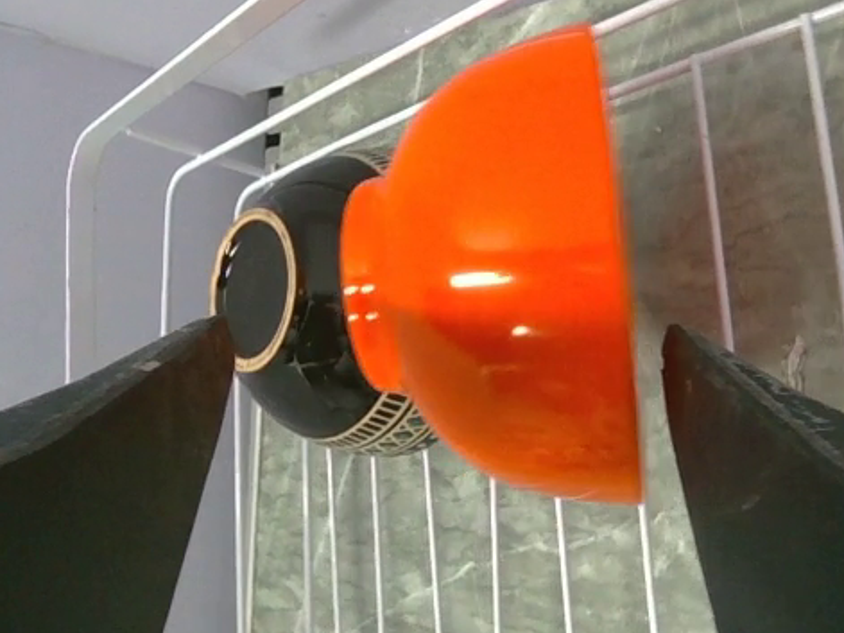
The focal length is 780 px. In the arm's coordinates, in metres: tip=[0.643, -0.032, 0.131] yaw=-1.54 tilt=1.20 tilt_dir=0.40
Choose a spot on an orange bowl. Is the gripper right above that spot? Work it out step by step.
Orange bowl: pixel (491, 264)
Spot straight below the gripper: (446, 339)
Gap right in the picture ≈ 0.019 m
Gap up in the picture ≈ 0.012 m
Picture right, in the arm's axes = (cos(yaw), sin(yaw)) = (cos(-1.54), sin(-1.54)) = (0.031, -1.000)
Picture up, in the arm's axes = (-sin(yaw), cos(yaw)) = (1.000, 0.031)
Move = gap right × picture right + gap up × picture up = 0.019 × (0.031, -1.000) + 0.012 × (1.000, 0.031) = (0.013, -0.019) m
Goal = tip + move = (0.643, -0.032) + (0.013, -0.019) = (0.656, -0.051) m
Distance to move = √(0.013² + (-0.019)²) = 0.023 m
Lined up (within 0.02 m)? 0.023 ≥ 0.02, so no
